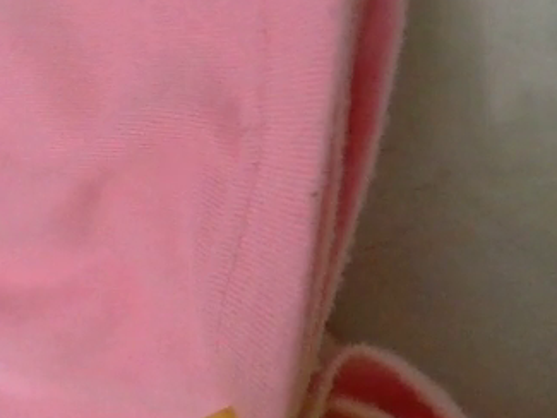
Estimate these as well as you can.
Is it the case that the spot at (511, 33) lies farther from the camera than the spot at (12, 35)? Reply YES or NO.
NO
Give an estimate of the distance between the spot at (158, 33) and the spot at (29, 84). A rough figure will do.
Taking depth into account, the spot at (158, 33) and the spot at (29, 84) are 3 cm apart.
the spot at (29, 84) vs the spot at (269, 415), which is further away
Of the spot at (29, 84) and the spot at (269, 415), the one farther from the camera is the spot at (29, 84).
Which is the more distant of the spot at (139, 324) and the spot at (158, 33)?
As for the spot at (139, 324) and the spot at (158, 33), the farther away is the spot at (139, 324).
Roughly how far is the spot at (2, 96) from the spot at (269, 415) in the actual scene? A rough figure will do.
The straight-line distance between the spot at (2, 96) and the spot at (269, 415) is 9 cm.
From the camera, how far is the spot at (2, 96)? A rough figure will do.
The z-distance from the camera to the spot at (2, 96) is 14 cm.
Judging from the image, how far is the spot at (511, 33) from the spot at (139, 324)? A rough figure will do.
The straight-line distance between the spot at (511, 33) and the spot at (139, 324) is 9 cm.
